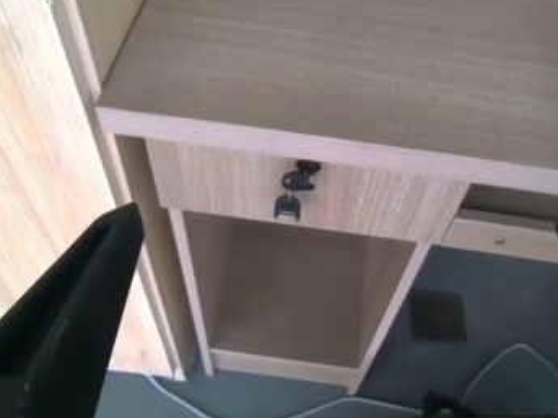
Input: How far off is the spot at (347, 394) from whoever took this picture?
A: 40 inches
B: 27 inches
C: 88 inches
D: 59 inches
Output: A
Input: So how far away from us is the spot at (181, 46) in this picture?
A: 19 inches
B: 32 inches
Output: A
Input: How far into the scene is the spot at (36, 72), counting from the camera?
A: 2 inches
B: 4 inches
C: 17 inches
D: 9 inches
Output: C
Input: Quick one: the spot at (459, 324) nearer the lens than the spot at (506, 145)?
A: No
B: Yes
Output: A
